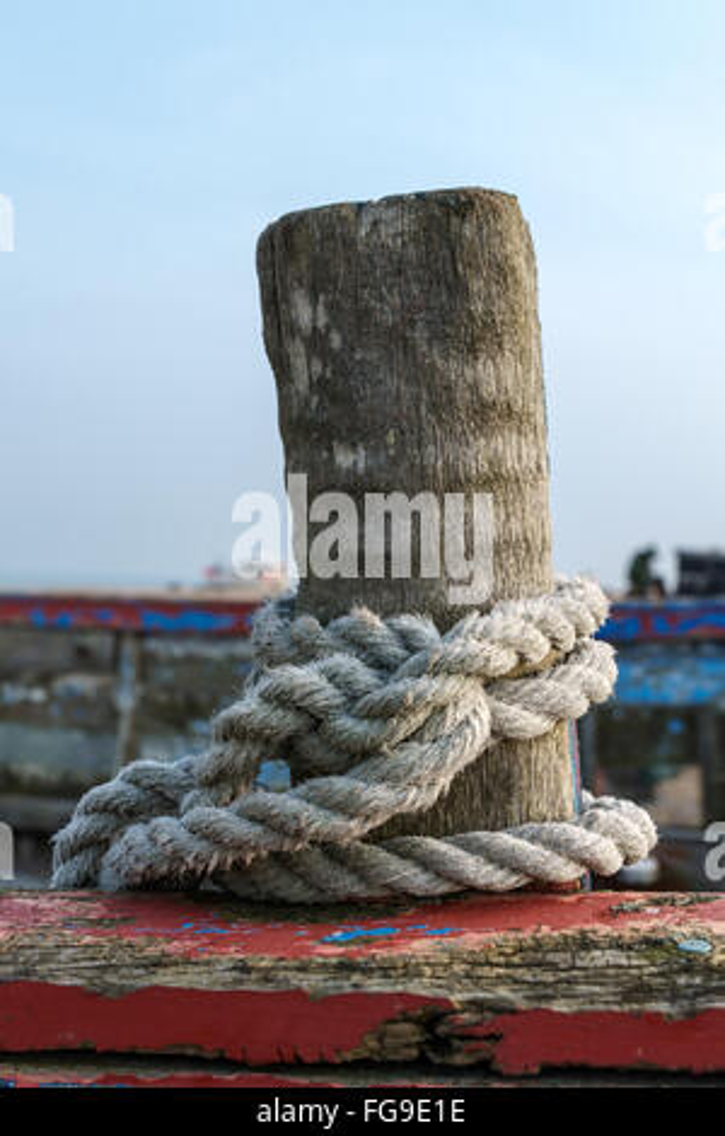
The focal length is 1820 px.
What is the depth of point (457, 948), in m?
0.858
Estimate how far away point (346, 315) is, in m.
0.962
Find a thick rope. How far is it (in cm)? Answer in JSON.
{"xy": [368, 764], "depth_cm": 93.2}
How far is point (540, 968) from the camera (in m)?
0.843
